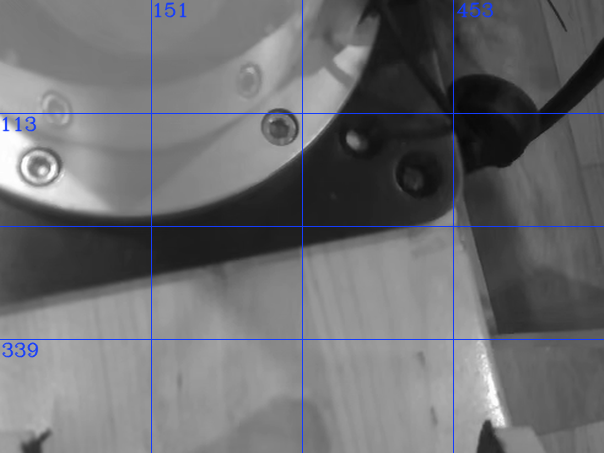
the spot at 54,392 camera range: 173 mm.
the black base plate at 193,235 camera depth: 162 mm.
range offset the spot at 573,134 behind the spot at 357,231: 902 mm.
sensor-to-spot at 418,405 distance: 187 mm.
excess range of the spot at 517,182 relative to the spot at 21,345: 896 mm.
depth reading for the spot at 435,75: 194 mm.
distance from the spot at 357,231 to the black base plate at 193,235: 45 mm.
